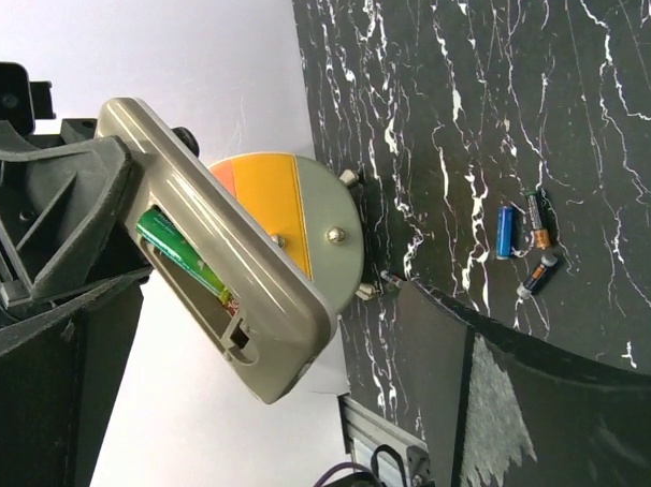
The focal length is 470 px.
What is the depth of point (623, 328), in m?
0.290
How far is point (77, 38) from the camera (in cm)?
73.0
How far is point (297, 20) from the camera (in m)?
0.809
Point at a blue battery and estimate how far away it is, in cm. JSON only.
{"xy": [504, 233], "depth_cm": 37.2}
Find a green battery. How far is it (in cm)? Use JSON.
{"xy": [181, 253], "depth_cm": 16.1}
